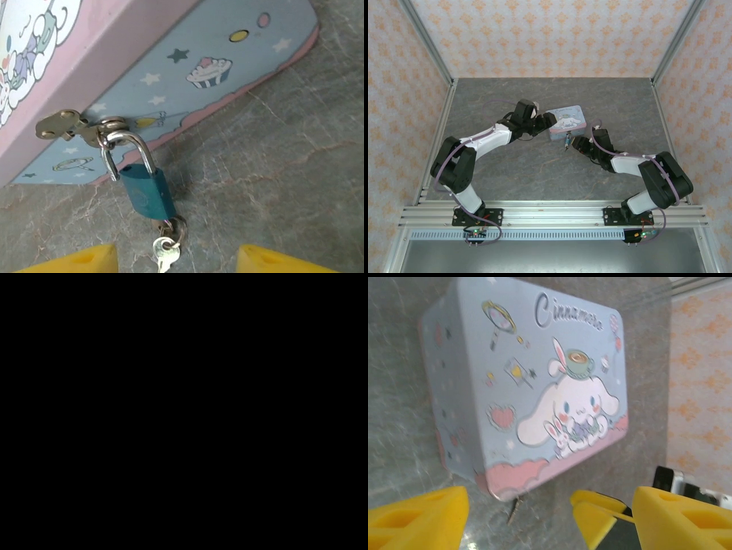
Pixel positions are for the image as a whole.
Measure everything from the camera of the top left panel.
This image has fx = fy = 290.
**how about the padlock at pixel (148, 190), is it farther than 50 millimetres from the camera**
Yes.

**Is the key at pixel (163, 260) nearer to the camera than the hasp at pixel (64, 127), or the other way round?**
The hasp.

**Is the point at (231, 6) nearer to the point the photo was taken from than the point at (201, 101)?**
Yes.

**Is it the case that the point at (87, 169) is closer to the camera than the point at (121, 141)?**
No.

